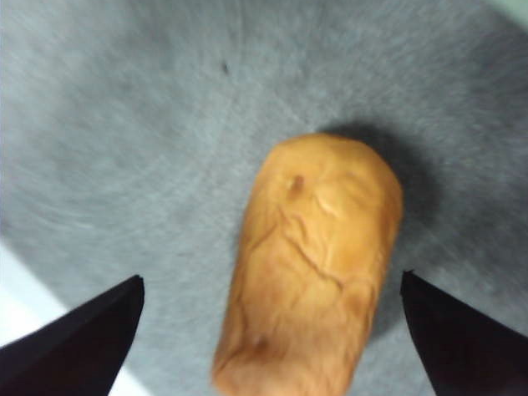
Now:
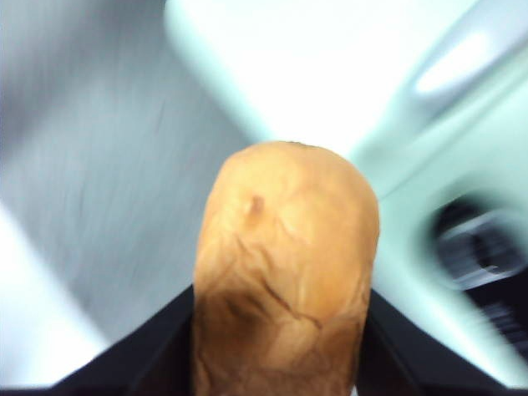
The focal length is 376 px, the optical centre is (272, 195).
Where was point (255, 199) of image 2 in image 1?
moved
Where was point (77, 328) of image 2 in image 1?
[3, 256]
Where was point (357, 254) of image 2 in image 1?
moved
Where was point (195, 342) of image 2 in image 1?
on the gripper
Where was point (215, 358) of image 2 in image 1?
moved
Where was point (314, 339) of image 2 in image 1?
moved
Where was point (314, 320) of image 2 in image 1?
moved
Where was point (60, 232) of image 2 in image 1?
out of view
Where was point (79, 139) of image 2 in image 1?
out of view
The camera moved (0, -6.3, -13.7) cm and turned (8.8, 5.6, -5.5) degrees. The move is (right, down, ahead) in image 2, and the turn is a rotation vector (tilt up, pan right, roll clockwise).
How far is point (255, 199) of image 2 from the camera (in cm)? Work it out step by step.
Same point in image 1: it moved, so can't triangulate
Estimated depth ≈ 8.8 cm
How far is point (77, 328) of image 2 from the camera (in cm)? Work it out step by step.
Same point in image 1: (3, 256)
Lens distortion: small
Without the rotation = (3, 256) rotated by (-8.8, -5.6, 5.5) degrees = (-76, 293)
Disparity in x = -76 - 77 = -153 px
Pixels from centre = -76 - 272 = -348 px
Depth = (focal length × move right - pixels from centre × move ahead) / disparity = (376 × 0 - (-348) × (-13.7)) / (-153) = (0 - 4767.6) / (-153) = -4767.6 / (-153) = 31.2 cm
